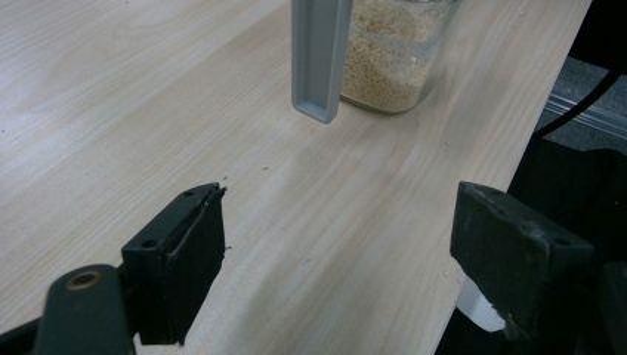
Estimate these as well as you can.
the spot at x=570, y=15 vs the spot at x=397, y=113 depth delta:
58 mm.
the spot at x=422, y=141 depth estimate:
170 mm.
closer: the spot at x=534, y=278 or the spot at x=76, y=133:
The spot at x=534, y=278.
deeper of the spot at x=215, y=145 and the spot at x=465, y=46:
The spot at x=465, y=46.
